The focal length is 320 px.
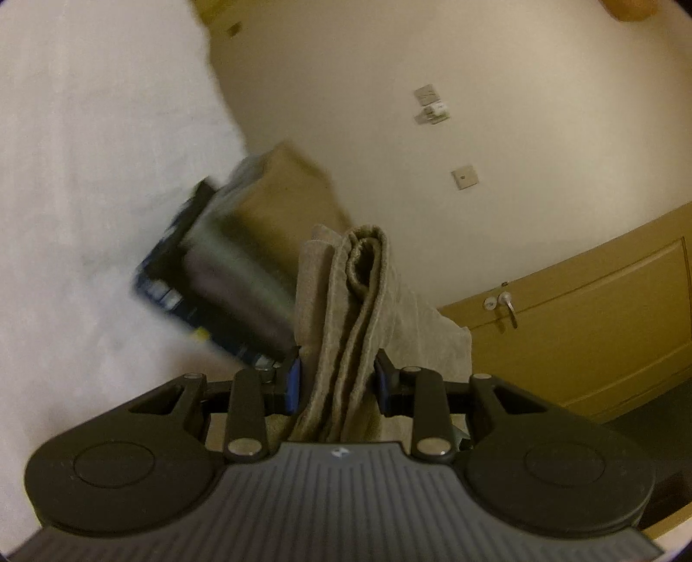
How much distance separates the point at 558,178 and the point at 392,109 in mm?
747

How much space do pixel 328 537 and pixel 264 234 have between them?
0.308 metres

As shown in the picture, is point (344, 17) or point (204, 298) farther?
point (344, 17)

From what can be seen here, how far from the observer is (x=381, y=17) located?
3.635 feet

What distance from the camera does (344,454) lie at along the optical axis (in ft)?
0.206

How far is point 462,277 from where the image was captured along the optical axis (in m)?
1.291

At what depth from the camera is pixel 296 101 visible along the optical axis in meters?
1.373

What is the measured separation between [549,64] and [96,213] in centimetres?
155.8

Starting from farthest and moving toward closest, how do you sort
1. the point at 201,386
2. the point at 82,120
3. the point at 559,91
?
the point at 559,91 > the point at 82,120 > the point at 201,386

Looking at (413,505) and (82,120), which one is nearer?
(413,505)

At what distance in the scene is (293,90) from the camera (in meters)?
1.362

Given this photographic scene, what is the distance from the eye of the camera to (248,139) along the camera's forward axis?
1.507m

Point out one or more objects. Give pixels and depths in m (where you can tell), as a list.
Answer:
- cream wall [475,129]: 1.124 m
- white bed [87,172]: 0.337 m
- folded olive-brown garment [358,311]
- yellow-brown door [583,328]: 1.018 m

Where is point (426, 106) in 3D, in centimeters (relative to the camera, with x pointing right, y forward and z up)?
(35.5, 117.1, 71.0)

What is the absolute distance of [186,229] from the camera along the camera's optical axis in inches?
15.89

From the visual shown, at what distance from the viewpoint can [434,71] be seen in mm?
1115

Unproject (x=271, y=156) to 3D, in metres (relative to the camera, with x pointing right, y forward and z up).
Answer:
(-0.082, 0.368, 0.148)

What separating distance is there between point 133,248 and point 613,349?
1.575 metres
